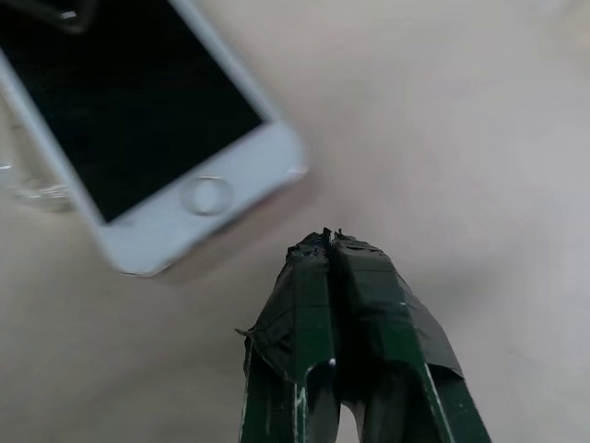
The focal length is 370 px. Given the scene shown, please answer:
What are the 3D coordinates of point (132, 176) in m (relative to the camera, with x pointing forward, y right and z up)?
(0.101, -0.044, 0.012)

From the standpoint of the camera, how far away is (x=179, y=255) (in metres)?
0.10

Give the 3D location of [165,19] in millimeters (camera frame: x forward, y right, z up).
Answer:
(115, -40, 64)

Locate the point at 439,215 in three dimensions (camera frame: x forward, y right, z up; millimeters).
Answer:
(114, 47, 2)

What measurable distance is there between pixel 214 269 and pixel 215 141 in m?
0.04

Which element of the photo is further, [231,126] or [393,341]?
[231,126]

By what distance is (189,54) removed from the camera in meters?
0.11

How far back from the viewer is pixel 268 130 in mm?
108

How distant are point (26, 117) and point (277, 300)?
0.300 ft

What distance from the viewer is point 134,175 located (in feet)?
0.33

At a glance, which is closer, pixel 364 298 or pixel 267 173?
pixel 364 298

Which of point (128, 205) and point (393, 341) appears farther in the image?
point (128, 205)

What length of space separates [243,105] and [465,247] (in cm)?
8.0

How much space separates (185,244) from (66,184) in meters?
0.04

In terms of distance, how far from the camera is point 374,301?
0.06m

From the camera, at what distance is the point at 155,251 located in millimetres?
96

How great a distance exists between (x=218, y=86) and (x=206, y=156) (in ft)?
0.08

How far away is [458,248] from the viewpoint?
0.360ft

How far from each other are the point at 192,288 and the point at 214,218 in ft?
0.07

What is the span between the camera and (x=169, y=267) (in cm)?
10.4

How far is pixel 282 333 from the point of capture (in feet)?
0.20
